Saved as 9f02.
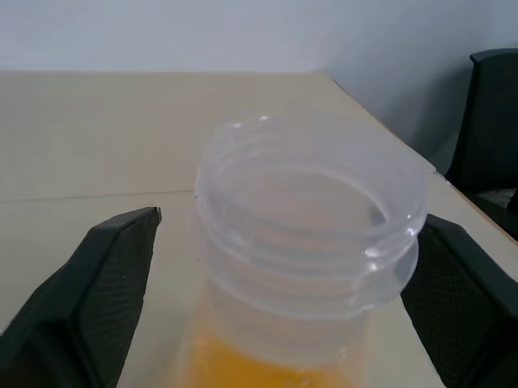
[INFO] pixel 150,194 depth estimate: 11.2 in.
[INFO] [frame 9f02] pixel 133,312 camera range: 3.1 in.
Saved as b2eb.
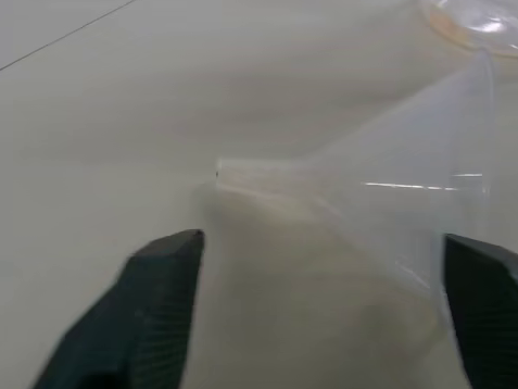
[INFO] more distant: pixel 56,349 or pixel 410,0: Pixel 410,0.
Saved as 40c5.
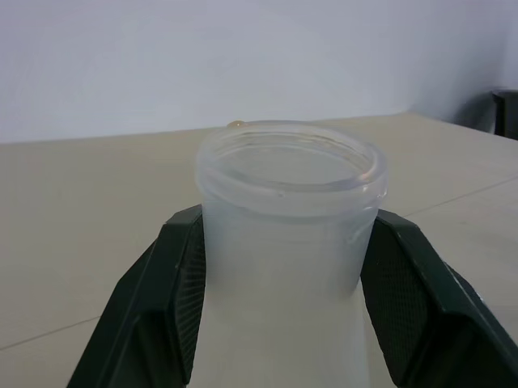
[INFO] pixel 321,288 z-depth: 3.2 in.
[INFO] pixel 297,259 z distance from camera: 3.0 in.
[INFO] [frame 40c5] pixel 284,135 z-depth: 4.2 in.
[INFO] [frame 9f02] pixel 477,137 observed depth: 30.8 in.
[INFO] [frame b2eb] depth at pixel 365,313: 3.8 in.
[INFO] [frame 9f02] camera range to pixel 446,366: 2.7 in.
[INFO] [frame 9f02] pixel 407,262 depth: 3.1 in.
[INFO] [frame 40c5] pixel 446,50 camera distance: 32.5 in.
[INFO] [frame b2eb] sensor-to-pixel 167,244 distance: 3.4 in.
